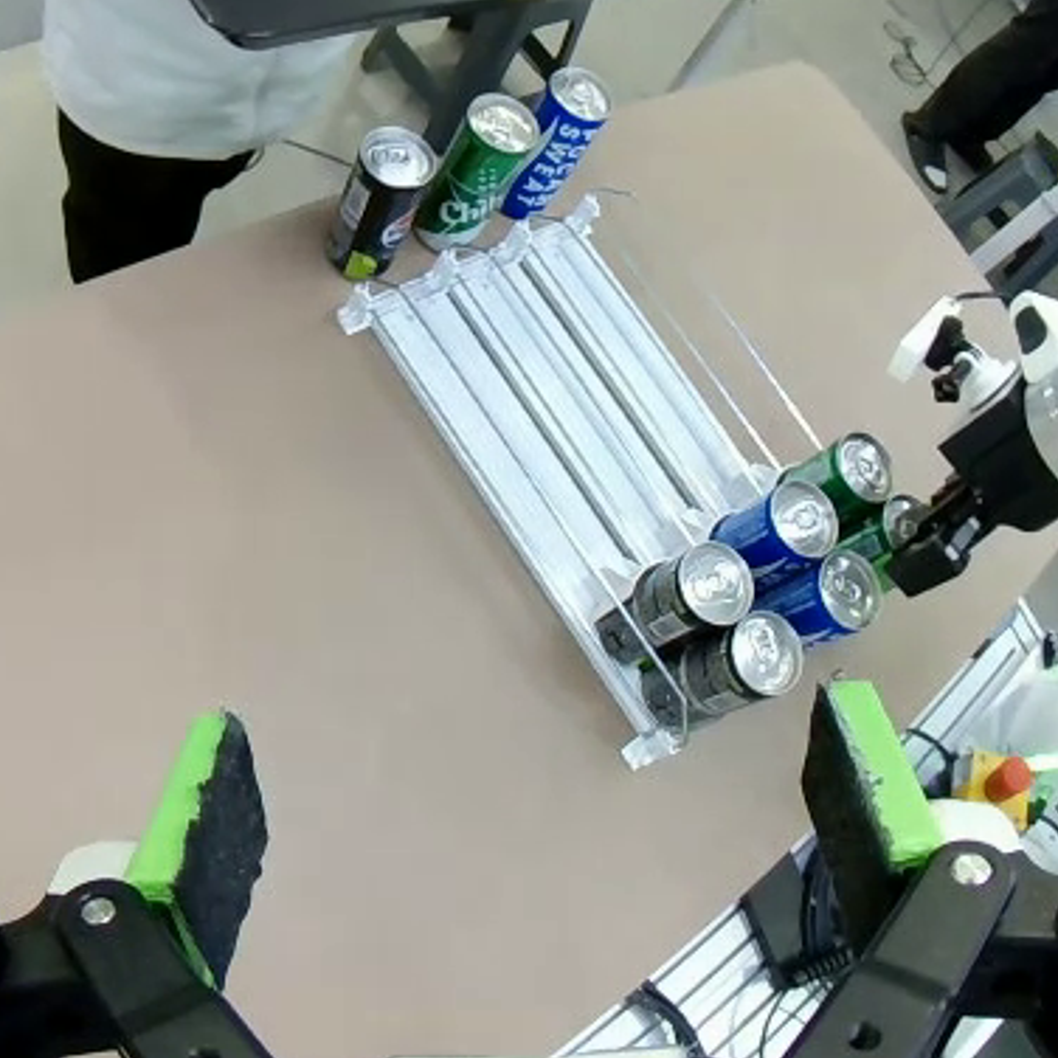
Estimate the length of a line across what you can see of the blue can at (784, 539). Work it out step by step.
True span: about 5.2 cm
Opposite edges: (760, 501), (804, 570)
Apparent span = sqrt((804 - 760)^2 + (570 - 501)^2) = 82 px
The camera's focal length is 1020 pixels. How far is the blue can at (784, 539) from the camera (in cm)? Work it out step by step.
Depth = focal length * true span / apparent span = 1020 * 5.2 / 82 = 64.7 cm
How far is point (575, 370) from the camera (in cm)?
76.8
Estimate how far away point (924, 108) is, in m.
2.593
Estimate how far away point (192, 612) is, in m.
0.603
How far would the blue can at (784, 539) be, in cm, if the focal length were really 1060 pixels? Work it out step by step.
Depth = focal length * true span / apparent span = 1060 * 5.2 / 82 = 67.2 cm
